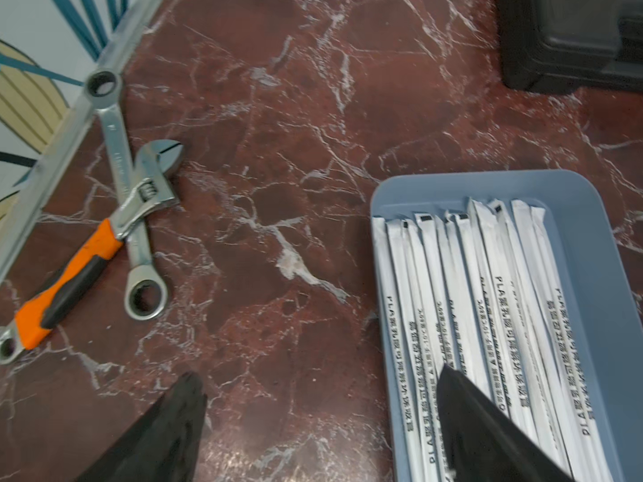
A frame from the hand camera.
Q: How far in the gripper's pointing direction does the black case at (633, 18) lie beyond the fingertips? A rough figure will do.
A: 25 centimeters forward.
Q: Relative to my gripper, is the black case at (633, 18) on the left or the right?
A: Going by the photo, right.
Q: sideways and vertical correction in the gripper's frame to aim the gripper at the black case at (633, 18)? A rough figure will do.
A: The gripper should go 28 centimeters right and 11 centimeters up.
